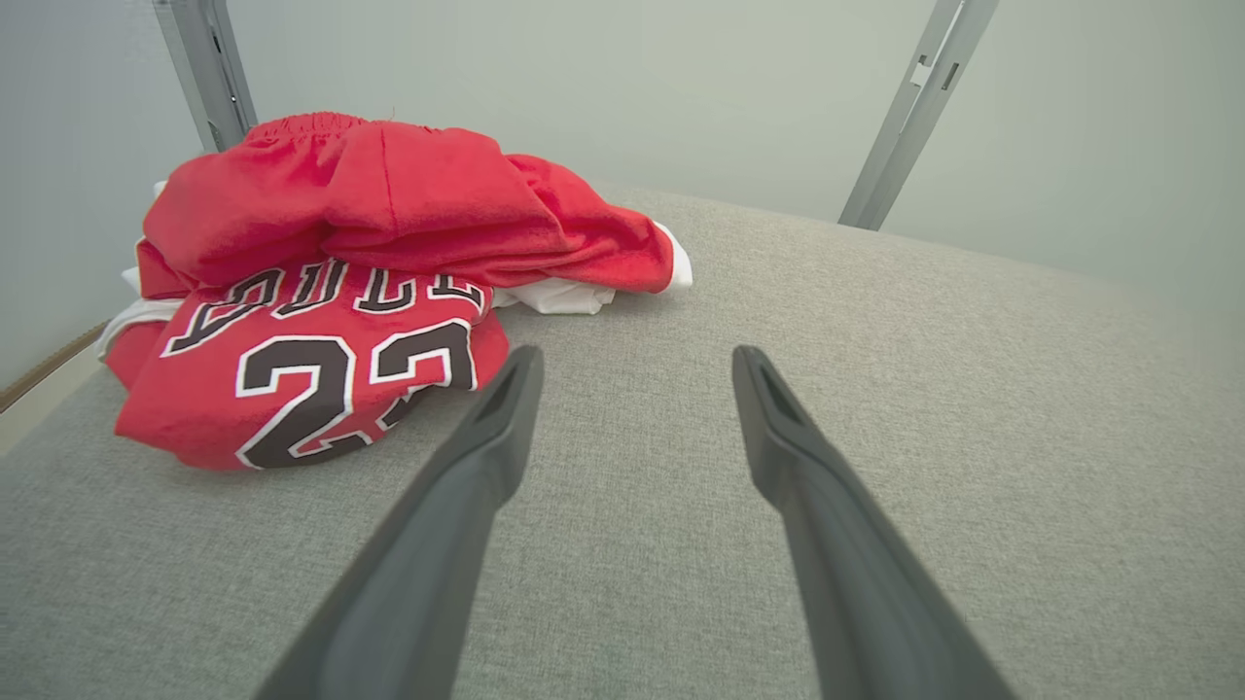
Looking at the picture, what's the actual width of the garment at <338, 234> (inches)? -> About 8.8 inches
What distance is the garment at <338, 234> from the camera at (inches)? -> About 8.3 inches
